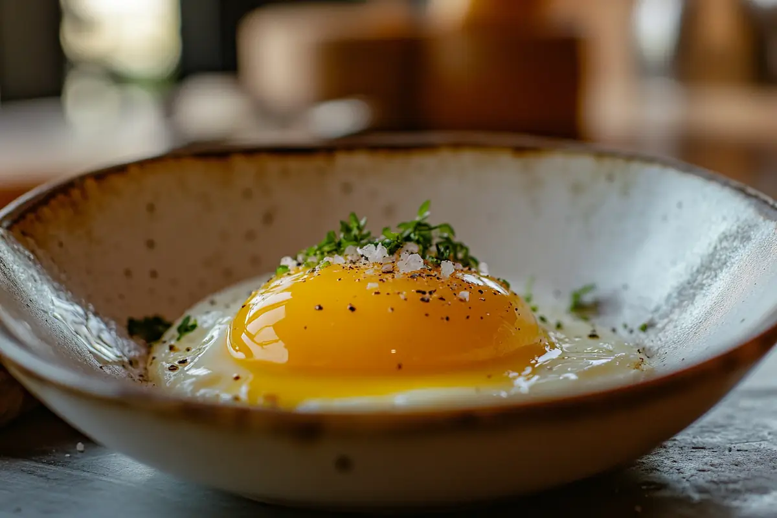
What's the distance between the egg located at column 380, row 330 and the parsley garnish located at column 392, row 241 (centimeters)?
Looks like 2.2 cm.
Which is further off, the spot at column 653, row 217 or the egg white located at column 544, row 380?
Probably the spot at column 653, row 217.
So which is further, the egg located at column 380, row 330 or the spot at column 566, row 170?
The spot at column 566, row 170 is the farther one.
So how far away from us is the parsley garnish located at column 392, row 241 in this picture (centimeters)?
Its depth is about 20.1 cm.
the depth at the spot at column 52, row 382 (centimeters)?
Estimated at 14.6 cm.
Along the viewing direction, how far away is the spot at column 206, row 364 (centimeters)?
18.8 cm, roughly.
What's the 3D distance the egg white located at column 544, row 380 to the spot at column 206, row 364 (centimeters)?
Around 4.8 cm, point to point.
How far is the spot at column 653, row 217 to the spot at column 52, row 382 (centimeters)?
That's roughly 11.7 cm.
